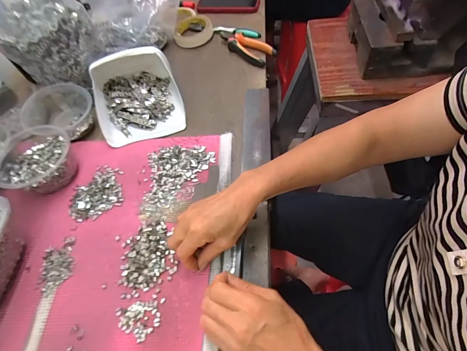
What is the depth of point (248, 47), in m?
0.628
